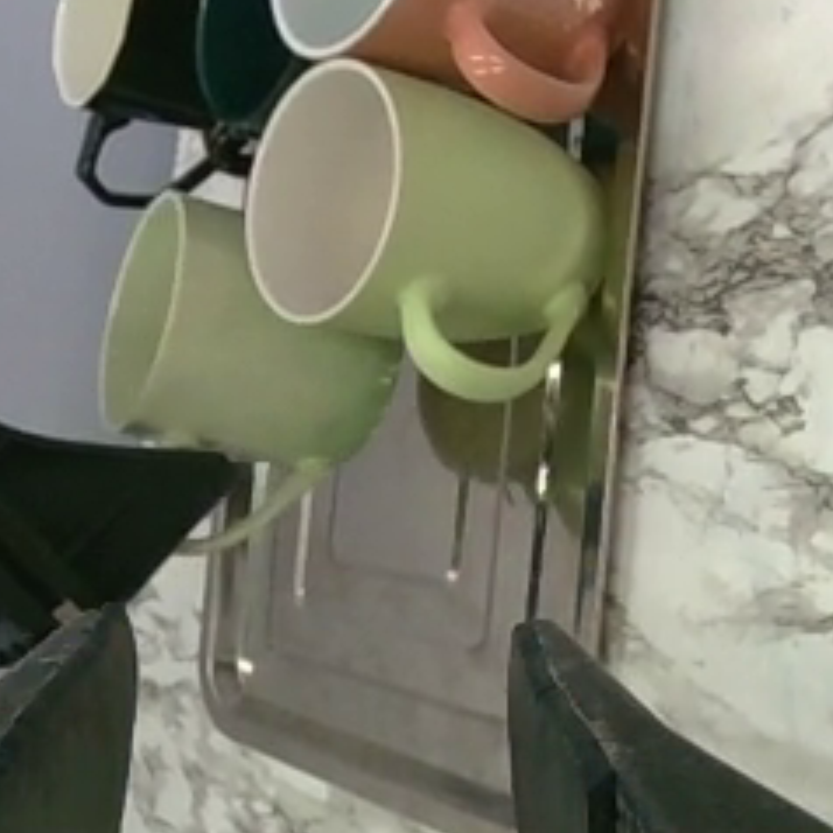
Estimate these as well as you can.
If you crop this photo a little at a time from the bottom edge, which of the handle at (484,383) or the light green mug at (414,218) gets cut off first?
The handle.
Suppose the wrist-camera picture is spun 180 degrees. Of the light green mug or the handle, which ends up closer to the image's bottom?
The light green mug.
